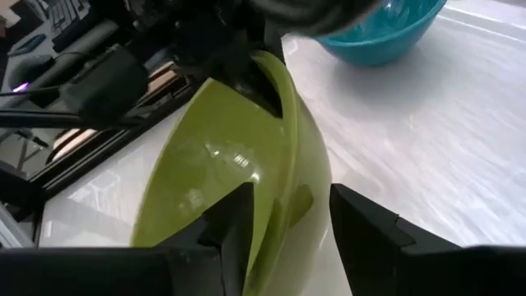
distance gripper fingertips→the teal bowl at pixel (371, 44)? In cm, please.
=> 27.4cm
